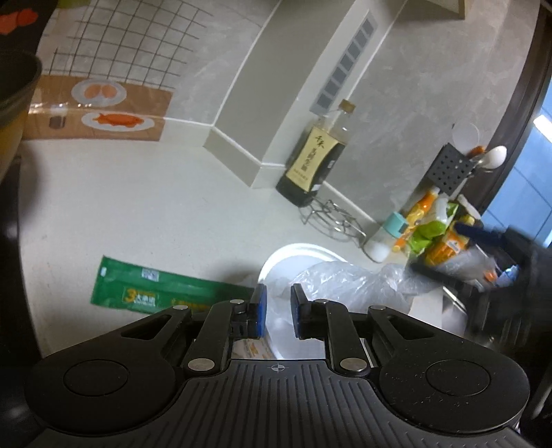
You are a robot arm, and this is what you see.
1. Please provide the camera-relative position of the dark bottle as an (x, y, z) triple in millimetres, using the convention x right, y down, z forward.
(57, -102, 565)
